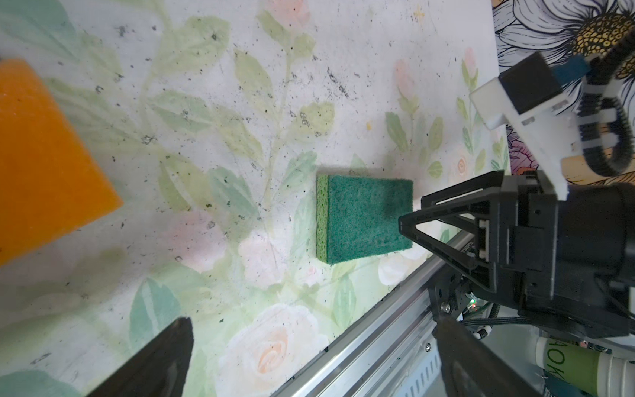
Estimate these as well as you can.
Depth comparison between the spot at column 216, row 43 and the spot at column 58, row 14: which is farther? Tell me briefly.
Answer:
The spot at column 216, row 43 is farther.
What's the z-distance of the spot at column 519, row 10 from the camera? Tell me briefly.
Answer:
That's 0.481 m.
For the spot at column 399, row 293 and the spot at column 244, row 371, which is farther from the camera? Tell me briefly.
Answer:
Farther: the spot at column 399, row 293
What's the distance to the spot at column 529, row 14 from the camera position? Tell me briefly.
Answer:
Close to 0.471 m.
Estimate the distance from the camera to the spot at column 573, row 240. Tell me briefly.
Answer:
Roughly 0.166 m.
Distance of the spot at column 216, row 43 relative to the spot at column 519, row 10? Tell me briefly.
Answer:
0.610 m
